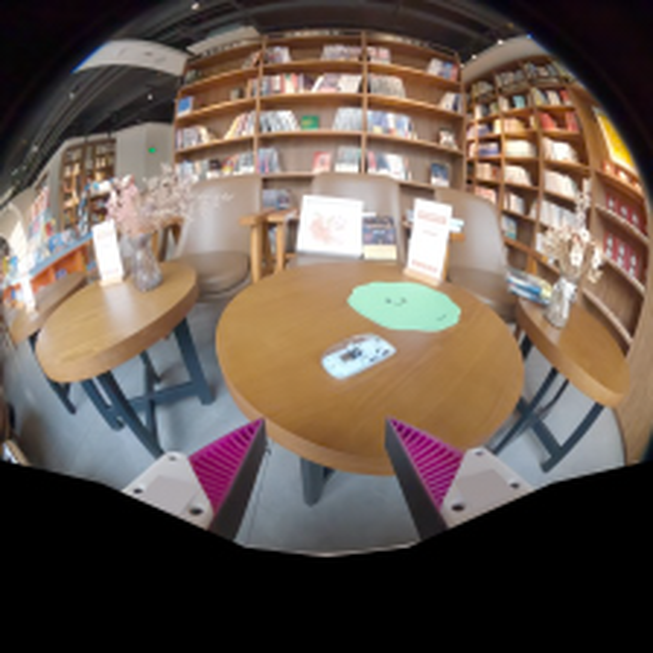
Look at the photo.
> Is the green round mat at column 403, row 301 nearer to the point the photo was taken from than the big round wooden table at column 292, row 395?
No
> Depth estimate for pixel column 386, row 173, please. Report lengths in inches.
The depth is 70.1 in.
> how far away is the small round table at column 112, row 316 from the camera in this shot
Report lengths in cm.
Approximately 43.8 cm.
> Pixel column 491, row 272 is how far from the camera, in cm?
Pixel column 491, row 272 sits about 115.2 cm away.
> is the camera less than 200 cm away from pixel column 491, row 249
Yes
